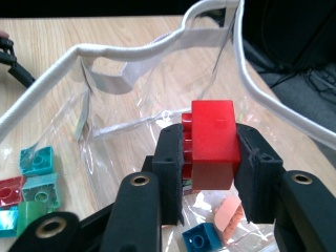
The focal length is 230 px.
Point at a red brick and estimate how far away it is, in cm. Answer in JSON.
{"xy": [211, 143], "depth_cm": 9.5}
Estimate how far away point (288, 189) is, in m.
0.065
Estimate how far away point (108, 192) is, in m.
0.287
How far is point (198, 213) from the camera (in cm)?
29.9
